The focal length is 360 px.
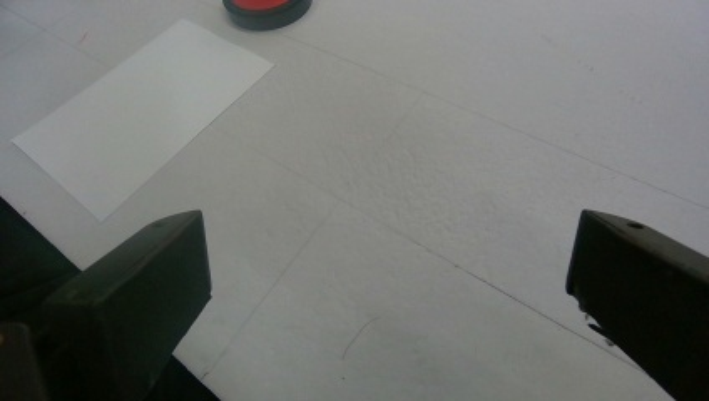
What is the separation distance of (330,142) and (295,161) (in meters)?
0.024

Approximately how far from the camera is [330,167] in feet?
0.686

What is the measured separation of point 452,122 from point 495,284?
9.9 centimetres

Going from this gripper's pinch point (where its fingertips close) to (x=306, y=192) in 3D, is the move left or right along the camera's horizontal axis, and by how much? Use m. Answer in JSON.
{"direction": "left", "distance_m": 0.035}

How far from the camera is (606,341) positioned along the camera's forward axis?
0.503ft

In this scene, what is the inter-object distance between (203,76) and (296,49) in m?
0.069

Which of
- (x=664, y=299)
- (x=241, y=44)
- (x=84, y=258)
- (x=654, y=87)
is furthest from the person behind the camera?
(x=241, y=44)

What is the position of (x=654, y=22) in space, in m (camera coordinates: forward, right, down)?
(0.244, 0.203, -0.120)

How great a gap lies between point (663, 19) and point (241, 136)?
11.46 inches

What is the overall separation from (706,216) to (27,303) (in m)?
0.345

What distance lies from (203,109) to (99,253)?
10.7cm

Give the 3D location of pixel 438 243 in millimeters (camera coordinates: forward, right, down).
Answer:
(182, 42, 22)

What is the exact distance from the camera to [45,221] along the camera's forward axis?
0.682 ft

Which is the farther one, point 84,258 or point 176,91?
point 176,91

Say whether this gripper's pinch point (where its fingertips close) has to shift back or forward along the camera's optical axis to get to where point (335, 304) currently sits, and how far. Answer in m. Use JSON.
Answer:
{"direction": "forward", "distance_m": 0.059}

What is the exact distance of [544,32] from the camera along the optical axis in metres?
0.248

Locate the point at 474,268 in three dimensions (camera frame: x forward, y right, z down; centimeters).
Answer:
(17.4, 5.8, 3.3)

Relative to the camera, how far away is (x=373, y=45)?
0.256 metres

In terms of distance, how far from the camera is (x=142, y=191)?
21.2cm

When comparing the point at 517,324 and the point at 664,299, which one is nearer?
the point at 664,299

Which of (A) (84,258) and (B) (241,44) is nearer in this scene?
(A) (84,258)

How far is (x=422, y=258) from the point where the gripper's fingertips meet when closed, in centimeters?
7.4

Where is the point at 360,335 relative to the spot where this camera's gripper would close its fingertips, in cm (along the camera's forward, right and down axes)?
(5.2, -0.6, 5.5)

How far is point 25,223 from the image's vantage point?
21.0 cm

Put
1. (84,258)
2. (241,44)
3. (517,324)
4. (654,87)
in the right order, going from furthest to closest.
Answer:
(241,44) → (654,87) → (84,258) → (517,324)

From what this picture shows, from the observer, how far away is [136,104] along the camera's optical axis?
248 millimetres

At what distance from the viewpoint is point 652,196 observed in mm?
183
